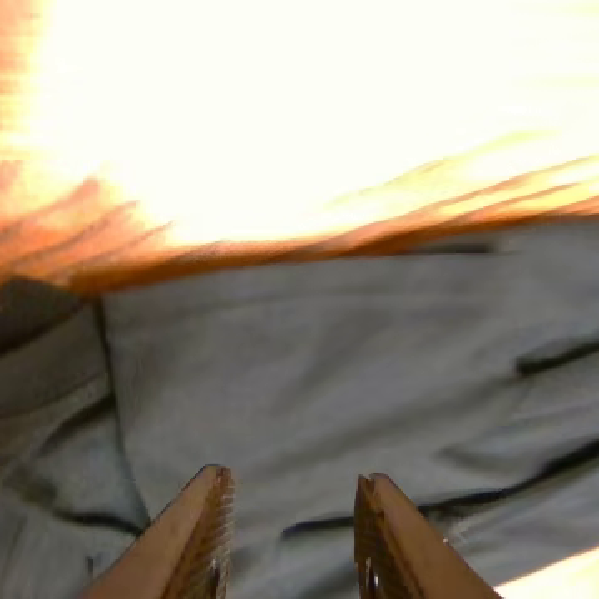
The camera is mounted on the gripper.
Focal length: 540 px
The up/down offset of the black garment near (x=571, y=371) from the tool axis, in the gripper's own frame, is 8 centimeters down.
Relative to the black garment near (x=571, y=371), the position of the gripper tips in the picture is lower.
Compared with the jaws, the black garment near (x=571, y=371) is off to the right.
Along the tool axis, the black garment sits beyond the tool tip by 16 centimeters.
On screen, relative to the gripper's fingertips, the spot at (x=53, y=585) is lower.
